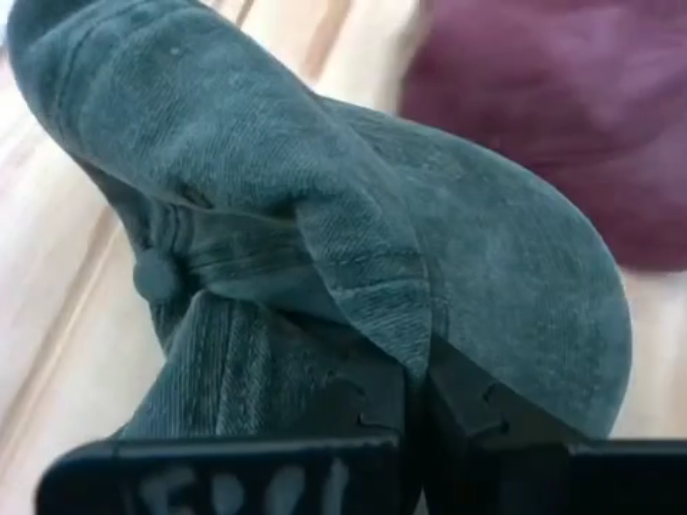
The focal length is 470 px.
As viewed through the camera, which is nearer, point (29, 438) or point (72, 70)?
point (72, 70)

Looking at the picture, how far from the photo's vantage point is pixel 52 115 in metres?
0.105

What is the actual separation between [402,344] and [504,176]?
0.060 metres

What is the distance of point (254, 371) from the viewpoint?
10.3 cm

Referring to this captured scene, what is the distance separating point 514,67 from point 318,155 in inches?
5.25

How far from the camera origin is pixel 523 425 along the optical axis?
0.060m

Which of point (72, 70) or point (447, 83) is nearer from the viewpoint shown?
point (72, 70)

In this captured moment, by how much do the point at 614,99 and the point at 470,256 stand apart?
0.129 m

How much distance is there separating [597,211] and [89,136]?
207 millimetres

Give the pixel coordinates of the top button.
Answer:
[155, 276]

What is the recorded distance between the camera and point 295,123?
0.309 feet

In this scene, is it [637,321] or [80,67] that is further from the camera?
[637,321]

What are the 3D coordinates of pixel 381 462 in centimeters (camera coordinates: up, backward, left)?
(-1.6, -3.5, -0.3)

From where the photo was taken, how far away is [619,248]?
222 millimetres

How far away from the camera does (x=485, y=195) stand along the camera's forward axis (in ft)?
0.391

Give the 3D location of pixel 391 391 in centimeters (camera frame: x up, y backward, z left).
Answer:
(-2.1, -7.1, -0.7)

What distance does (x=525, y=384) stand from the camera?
111 mm

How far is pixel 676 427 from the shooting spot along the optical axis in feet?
0.716
